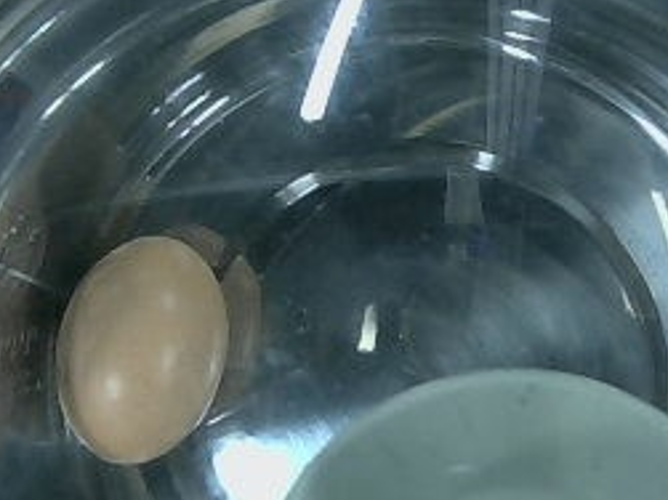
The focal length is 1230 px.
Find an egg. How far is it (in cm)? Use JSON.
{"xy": [145, 328], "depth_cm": 30.7}
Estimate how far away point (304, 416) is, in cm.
33.2
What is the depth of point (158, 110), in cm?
28.1
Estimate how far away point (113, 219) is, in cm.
30.6
